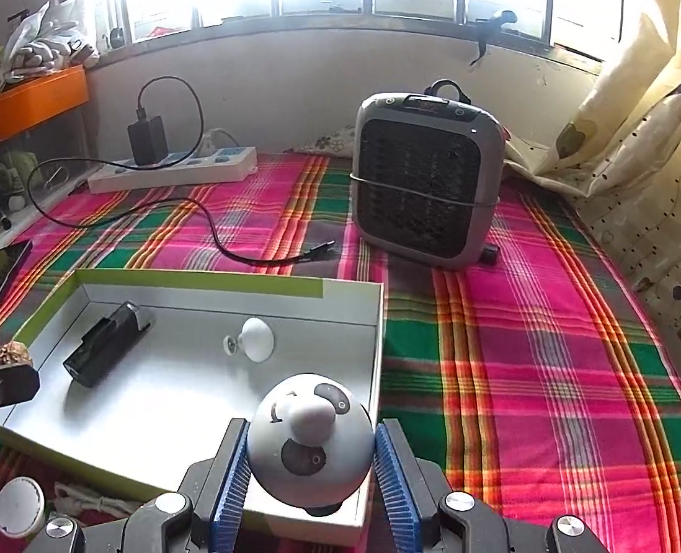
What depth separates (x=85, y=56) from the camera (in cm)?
48.7

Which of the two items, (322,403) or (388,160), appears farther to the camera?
(388,160)

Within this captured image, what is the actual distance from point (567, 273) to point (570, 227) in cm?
12.0

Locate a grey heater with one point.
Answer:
(428, 178)

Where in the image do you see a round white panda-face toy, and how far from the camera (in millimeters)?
[311,451], 98 millimeters

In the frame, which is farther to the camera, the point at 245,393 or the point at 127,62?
the point at 127,62

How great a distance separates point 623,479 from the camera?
0.507 ft

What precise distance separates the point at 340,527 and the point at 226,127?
60.8cm

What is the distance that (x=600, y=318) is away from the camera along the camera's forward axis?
0.269m

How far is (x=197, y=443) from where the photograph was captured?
17.7 cm

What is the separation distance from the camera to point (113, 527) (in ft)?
0.201

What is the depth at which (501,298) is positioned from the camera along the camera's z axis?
0.929 ft

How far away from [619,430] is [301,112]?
56.7 cm

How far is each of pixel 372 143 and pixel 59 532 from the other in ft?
0.954

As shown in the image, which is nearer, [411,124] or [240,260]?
[411,124]

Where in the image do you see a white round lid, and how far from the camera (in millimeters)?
(19, 507), 105 millimeters

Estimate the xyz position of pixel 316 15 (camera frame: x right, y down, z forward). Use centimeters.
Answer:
(-2.7, -40.2, 48.3)

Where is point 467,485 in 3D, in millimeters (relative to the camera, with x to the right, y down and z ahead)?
(66, 102, 163)

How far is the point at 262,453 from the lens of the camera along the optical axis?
0.321ft

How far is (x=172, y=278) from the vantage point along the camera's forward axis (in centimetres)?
24.7
